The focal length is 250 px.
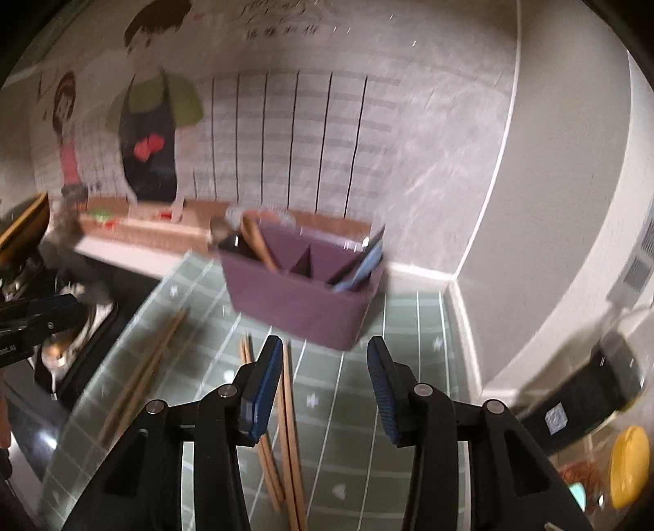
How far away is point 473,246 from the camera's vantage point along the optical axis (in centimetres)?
30.9

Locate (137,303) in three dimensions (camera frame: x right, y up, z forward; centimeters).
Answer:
(-29.8, -4.1, 31.5)

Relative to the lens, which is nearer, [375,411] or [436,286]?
[375,411]

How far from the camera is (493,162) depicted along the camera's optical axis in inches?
9.54

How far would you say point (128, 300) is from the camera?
12.48 inches

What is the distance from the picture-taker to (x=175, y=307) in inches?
12.80

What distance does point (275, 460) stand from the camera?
19.4cm

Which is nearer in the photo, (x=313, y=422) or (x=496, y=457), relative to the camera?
(x=496, y=457)

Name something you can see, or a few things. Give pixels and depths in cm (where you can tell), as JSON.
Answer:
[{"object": "purple divided utensil holder", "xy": [303, 294], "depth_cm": 26.0}, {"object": "wooden spoon", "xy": [258, 241], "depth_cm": 32.0}, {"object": "blue utensil", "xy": [364, 266], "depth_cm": 26.6}, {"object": "yellow lid", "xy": [630, 462]}]

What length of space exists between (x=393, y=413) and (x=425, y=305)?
30.5cm

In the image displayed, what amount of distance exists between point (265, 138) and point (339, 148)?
0.321ft

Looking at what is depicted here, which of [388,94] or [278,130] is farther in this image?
[278,130]

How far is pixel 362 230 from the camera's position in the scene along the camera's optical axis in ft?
1.125

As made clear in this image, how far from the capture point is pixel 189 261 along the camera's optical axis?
1.280ft

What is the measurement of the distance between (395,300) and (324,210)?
16.8 cm

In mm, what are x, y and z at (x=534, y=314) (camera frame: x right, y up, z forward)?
(178, -31, 160)

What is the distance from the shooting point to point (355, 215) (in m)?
0.333

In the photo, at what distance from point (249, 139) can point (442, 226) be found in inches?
11.27
